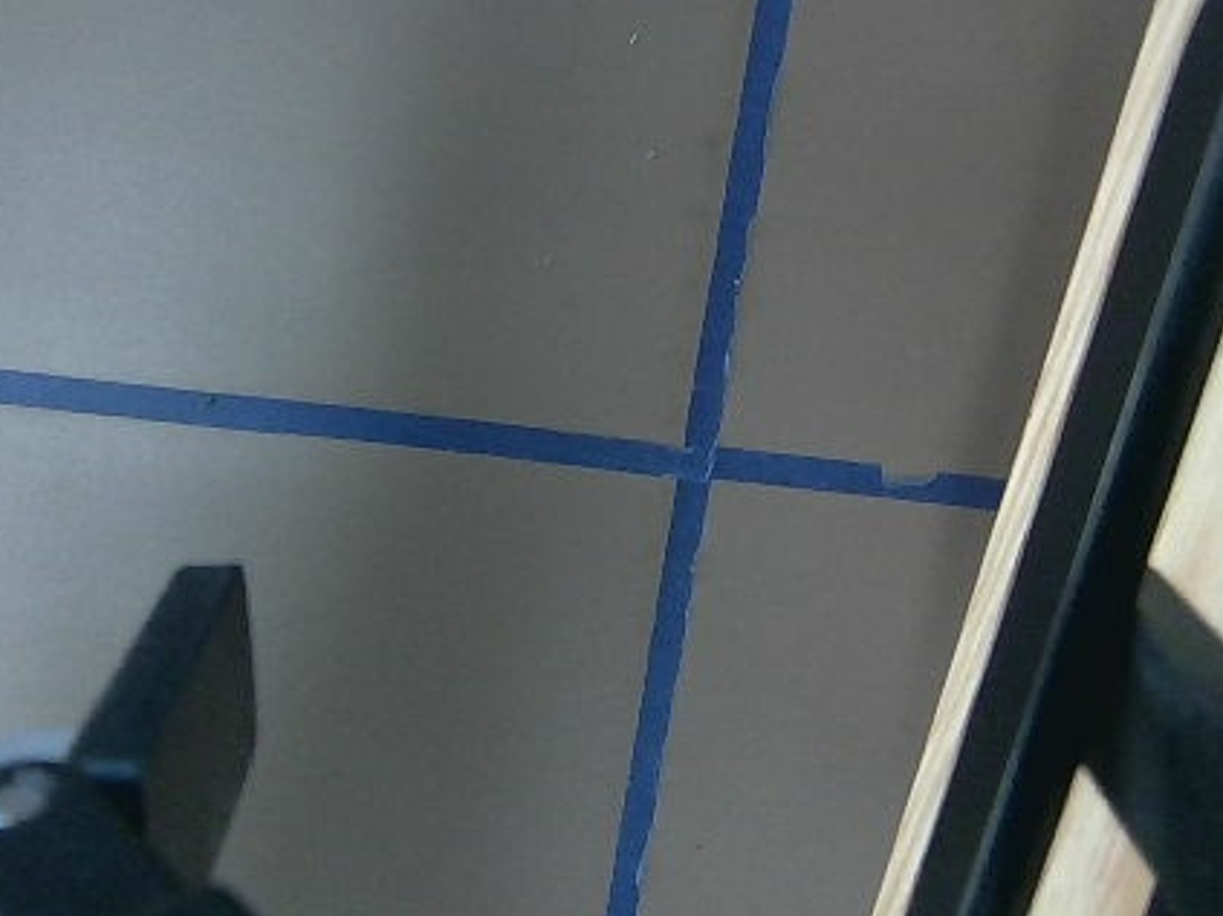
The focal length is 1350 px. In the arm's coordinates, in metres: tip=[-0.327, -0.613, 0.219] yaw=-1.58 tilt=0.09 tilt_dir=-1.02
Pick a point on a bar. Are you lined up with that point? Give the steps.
Bar: at (1172, 304)
Where the gripper would land: (560, 283)
Offset right in the image ≈ 0.044 m
Offset up in the image ≈ 0.040 m
Image right, in the arm's axes = (cos(yaw), sin(yaw)) = (cos(-1.58), sin(-1.58)) = (-0.009, -1.000)
Image up, in the arm's axes = (-sin(yaw), cos(yaw)) = (1.000, -0.009)
Move = offset right × image right + offset up × image up = 0.044 × (-0.009, -1.000) + 0.040 × (1.000, -0.009) = (0.040, -0.044) m
Target = tip + move = (-0.327, -0.613) + (0.040, -0.044) = (-0.287, -0.657) m
Distance to move = √(0.040² + (-0.044)²) = 0.059 m
Lined up (within 0.02 m)? 0.059 ≥ 0.02, so no
